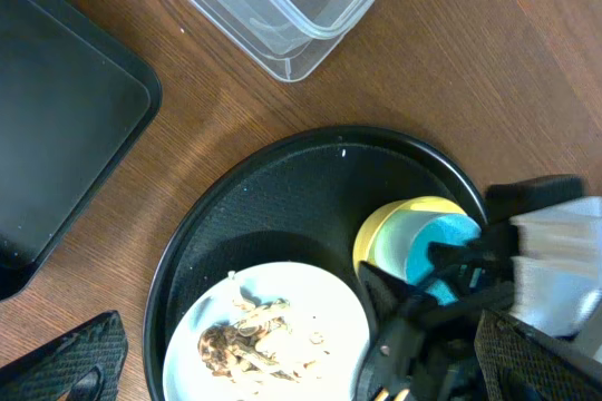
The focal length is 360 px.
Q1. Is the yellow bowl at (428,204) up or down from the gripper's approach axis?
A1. Down

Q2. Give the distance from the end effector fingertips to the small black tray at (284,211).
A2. Approx. 9.1in

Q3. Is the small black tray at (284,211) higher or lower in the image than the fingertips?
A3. Higher

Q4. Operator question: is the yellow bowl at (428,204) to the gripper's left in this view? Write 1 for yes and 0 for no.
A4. 0

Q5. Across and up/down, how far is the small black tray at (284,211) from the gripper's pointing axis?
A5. Left: 0.7in, down: 3.1in

